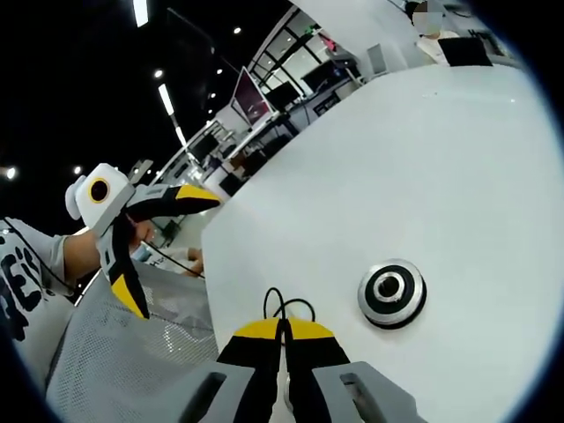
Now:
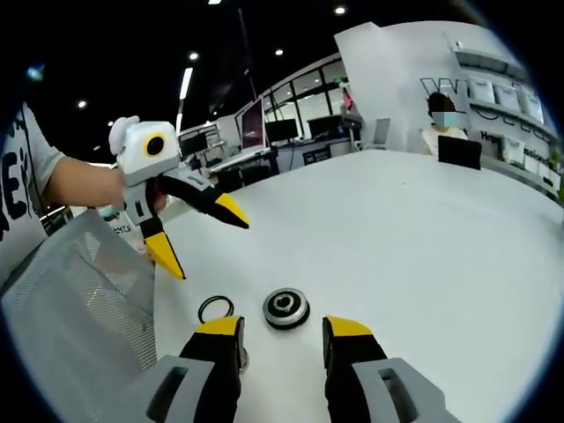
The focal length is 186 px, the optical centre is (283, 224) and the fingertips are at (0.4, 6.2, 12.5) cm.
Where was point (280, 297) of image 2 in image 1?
[382, 279]
